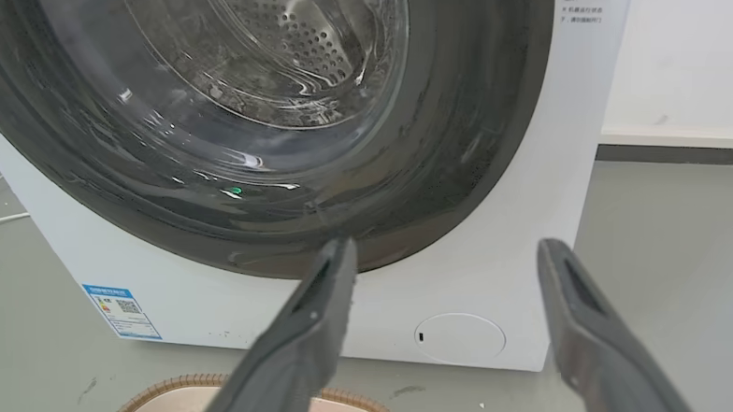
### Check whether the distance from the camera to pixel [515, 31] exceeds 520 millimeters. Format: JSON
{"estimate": false}

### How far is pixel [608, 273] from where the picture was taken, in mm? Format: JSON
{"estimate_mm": 745}

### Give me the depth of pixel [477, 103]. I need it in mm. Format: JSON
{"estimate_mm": 334}

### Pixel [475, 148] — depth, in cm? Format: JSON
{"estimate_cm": 35.2}

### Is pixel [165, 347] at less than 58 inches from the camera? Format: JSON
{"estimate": true}

